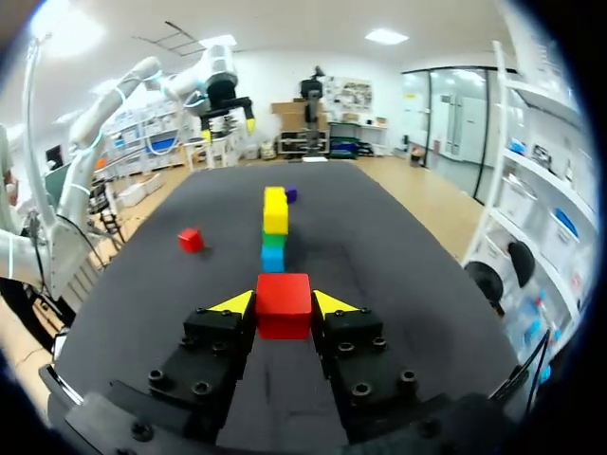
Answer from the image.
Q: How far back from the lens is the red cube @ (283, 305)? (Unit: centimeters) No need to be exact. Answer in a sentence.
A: Looking through the camera, the red cube @ (283, 305) is about 10 centimeters away.
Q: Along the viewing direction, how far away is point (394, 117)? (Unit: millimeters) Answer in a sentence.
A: Looking through the camera, point (394, 117) is about 4014 millimeters away.
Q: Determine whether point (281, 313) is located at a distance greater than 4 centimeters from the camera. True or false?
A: true
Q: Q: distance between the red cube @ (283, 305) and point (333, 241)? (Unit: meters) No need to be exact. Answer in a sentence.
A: The actual distance between the red cube @ (283, 305) and point (333, 241) is close to 0.27 meters.
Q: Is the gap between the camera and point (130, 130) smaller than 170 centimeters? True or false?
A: false
